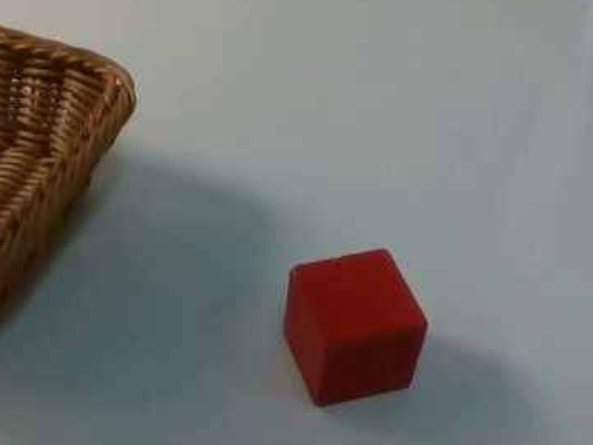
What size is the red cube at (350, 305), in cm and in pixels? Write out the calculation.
True size ≈ 6.7 cm
Edge pixels: (340, 258), (370, 394)
Size in pixels = √((370 − 340)² + (394 − 258)²) = 139 px
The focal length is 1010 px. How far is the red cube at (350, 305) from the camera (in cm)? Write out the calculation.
Distance = focal length × true size / size in pixels = 1010 × 6.7 / 139 = 48.7 cm
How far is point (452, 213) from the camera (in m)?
0.577
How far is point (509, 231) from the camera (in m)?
0.568
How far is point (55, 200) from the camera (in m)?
0.499
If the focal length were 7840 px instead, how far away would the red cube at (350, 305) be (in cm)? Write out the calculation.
Distance = focal length × true size / size in pixels = 7840 × 6.7 / 139 = 377.9 cm
